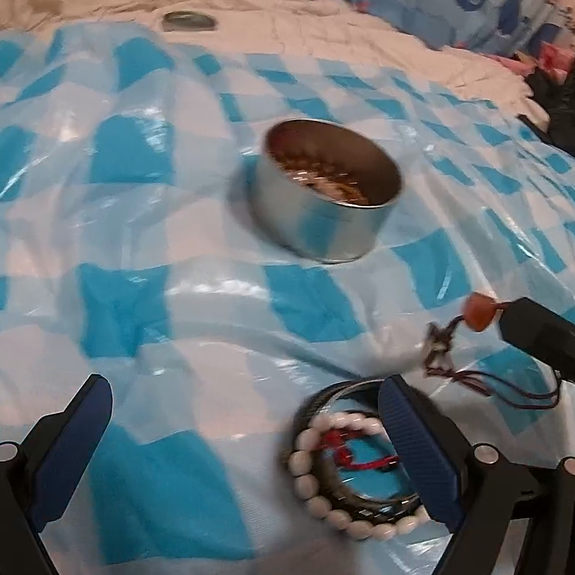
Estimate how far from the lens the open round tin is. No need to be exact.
The open round tin lies at roughly 19 centimeters from the camera.
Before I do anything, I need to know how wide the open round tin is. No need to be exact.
The true width of the open round tin is 9 centimeters.
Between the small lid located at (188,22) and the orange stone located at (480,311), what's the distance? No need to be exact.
Measured point to point, the small lid and the orange stone are 65 centimeters apart.
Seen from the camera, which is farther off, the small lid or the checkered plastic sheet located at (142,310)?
Of the small lid and the checkered plastic sheet, the camera is farther from the small lid.
